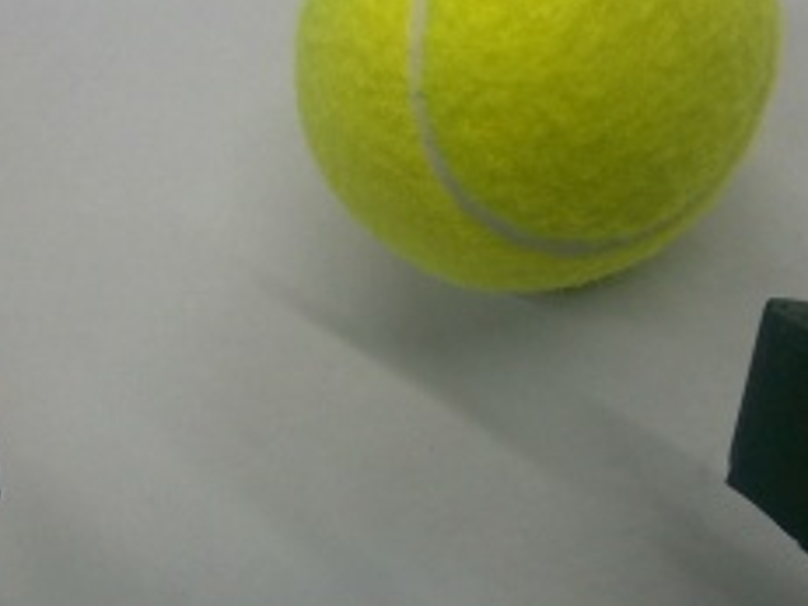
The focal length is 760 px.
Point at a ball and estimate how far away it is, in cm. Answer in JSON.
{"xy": [536, 89], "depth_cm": 8.3}
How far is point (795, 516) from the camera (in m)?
0.080
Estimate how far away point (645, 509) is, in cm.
11.4
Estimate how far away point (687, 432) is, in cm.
11.7
